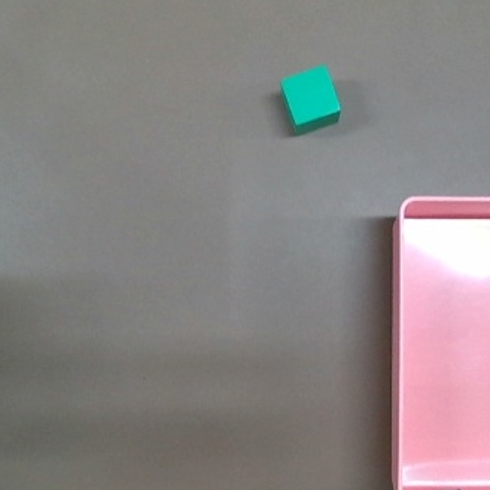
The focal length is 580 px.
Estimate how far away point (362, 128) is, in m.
0.628
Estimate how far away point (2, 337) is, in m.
0.636
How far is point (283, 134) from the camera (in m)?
0.628
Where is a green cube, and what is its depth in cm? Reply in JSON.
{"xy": [309, 91], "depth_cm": 57.7}
